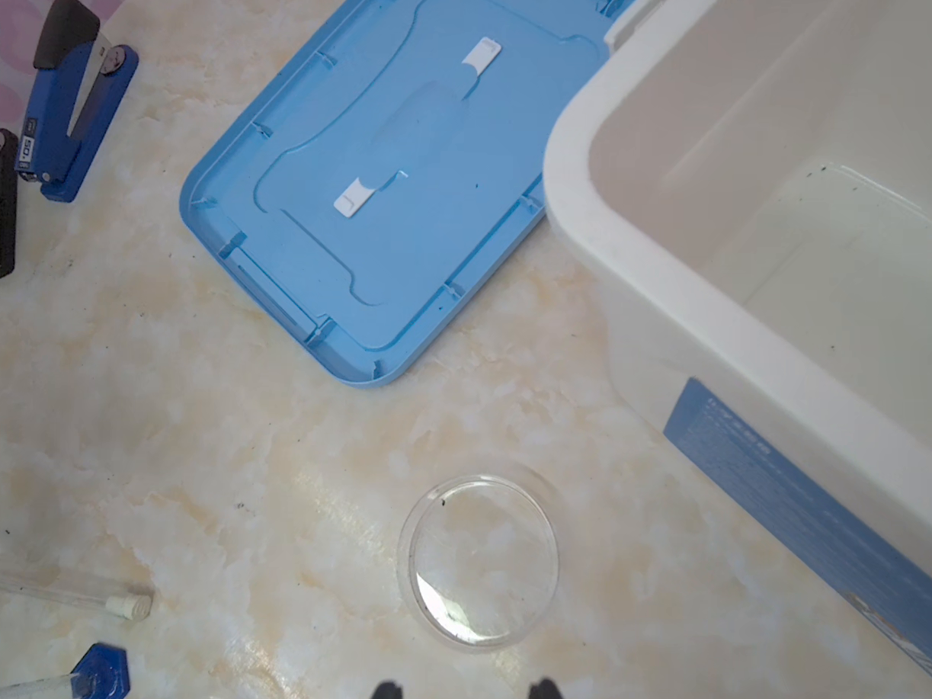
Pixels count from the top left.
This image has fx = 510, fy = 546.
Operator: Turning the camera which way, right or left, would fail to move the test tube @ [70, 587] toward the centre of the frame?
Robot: right
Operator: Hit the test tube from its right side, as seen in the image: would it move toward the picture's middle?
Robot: no
